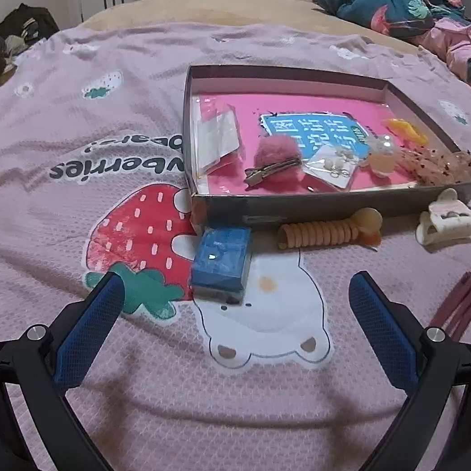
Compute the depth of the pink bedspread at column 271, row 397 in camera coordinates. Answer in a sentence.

Seen from the camera, the pink bedspread at column 271, row 397 lies at a depth of 11.6 cm.

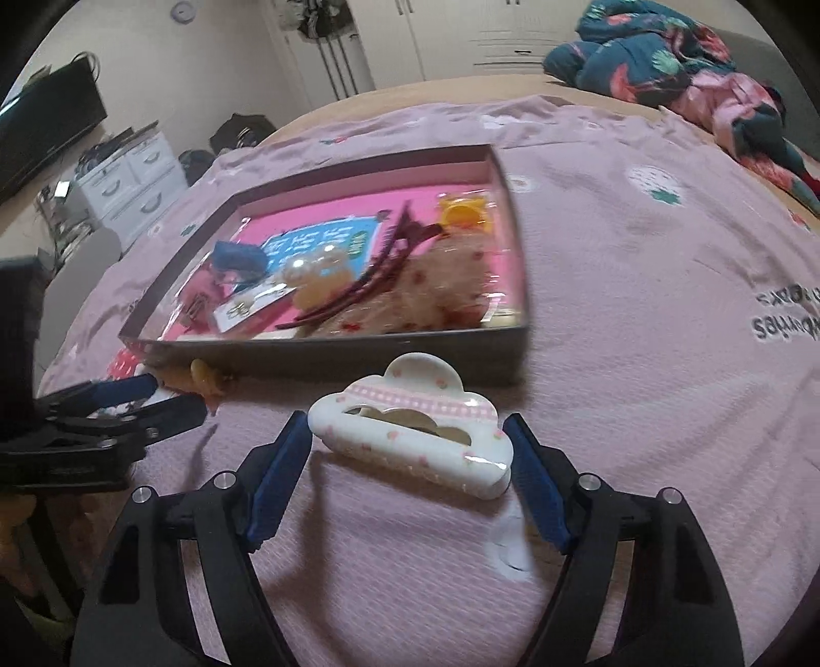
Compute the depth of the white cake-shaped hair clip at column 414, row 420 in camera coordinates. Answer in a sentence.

Seen from the camera, the white cake-shaped hair clip at column 414, row 420 lies at a depth of 10.9 cm.

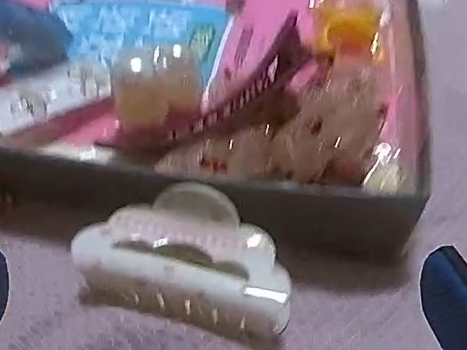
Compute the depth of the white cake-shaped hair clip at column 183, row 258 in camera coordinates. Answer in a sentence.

Seen from the camera, the white cake-shaped hair clip at column 183, row 258 lies at a depth of 17.3 cm.

